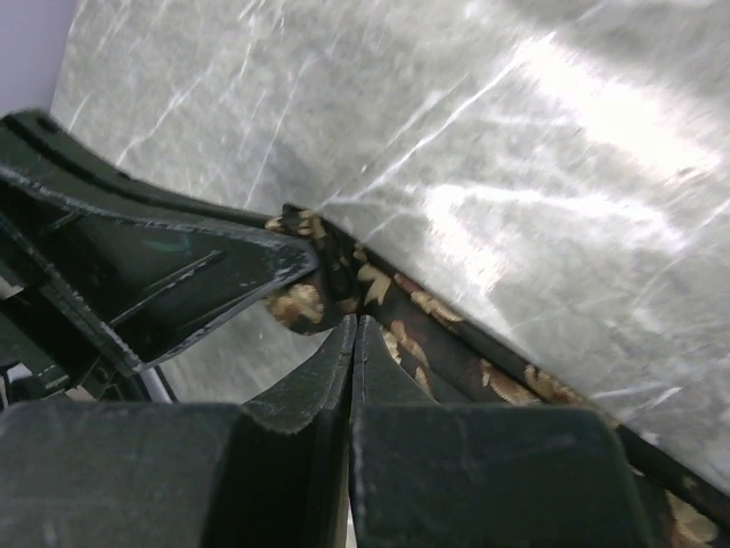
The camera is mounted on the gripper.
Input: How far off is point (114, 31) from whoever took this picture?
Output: 0.357 m.
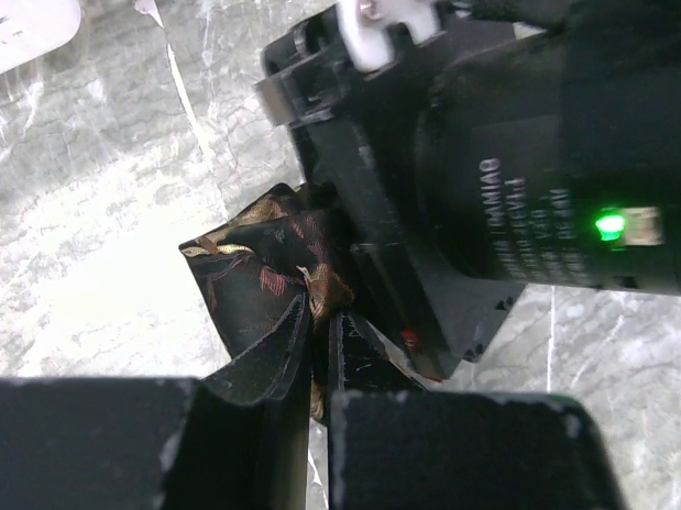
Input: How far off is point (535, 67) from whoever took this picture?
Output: 0.078 m.
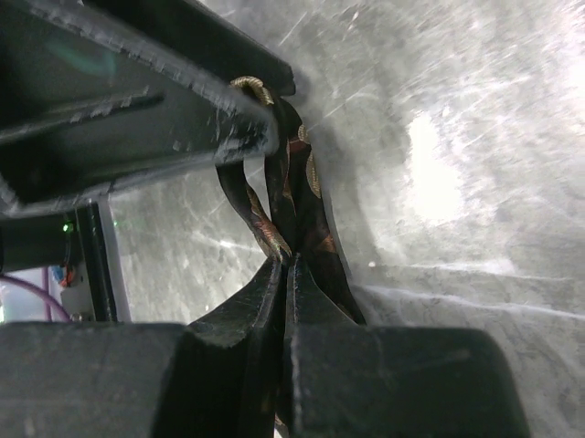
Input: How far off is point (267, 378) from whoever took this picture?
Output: 0.078 m.
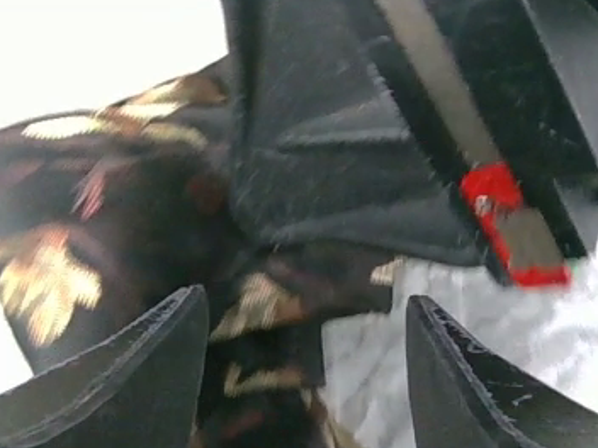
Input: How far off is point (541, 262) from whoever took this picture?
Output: 0.085 m.
